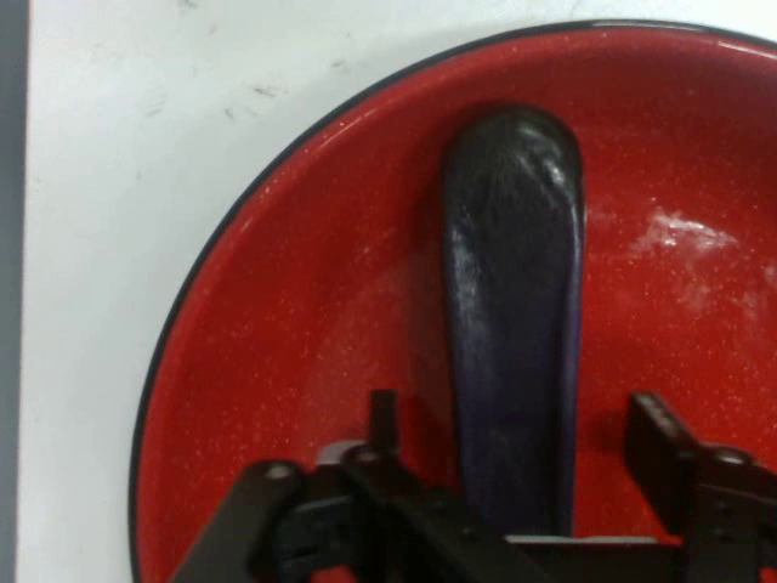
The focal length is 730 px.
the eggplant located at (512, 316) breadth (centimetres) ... 3
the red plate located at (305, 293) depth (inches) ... 9
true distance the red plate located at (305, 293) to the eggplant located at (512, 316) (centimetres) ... 7
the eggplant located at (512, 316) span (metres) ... 0.11
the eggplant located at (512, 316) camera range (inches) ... 8
